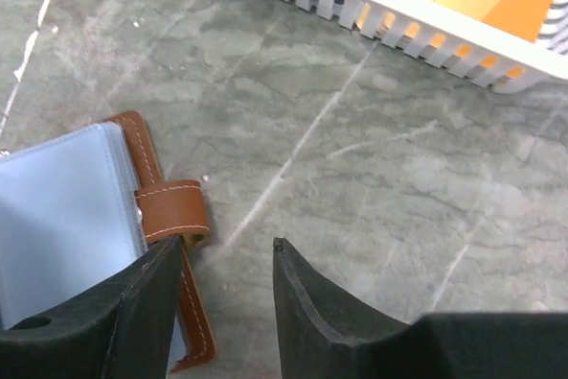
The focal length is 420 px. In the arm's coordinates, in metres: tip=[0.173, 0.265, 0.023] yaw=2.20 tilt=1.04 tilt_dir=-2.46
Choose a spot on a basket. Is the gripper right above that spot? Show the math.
Basket: pixel (486, 56)
Where the gripper would land: (230, 251)
Gap right in the picture ≈ 0.093 m
Gap up in the picture ≈ 0.066 m
Picture right, in the arm's axes = (cos(yaw), sin(yaw)) = (cos(2.20), sin(2.20)) = (-0.589, 0.808)
Picture up, in the arm's axes = (-sin(yaw), cos(yaw)) = (-0.808, -0.589)
Move = gap right × picture right + gap up × picture up = 0.093 × (-0.589, 0.808) + 0.066 × (-0.808, -0.589) = (-0.108, 0.036) m
New position = tip + move = (0.173, 0.265) + (-0.108, 0.036) = (0.065, 0.301) m
Length of the move = √((-0.108)² + 0.036²) = 0.114 m
Lined up (within 0.02 m)? 0.114 ≥ 0.02, so no
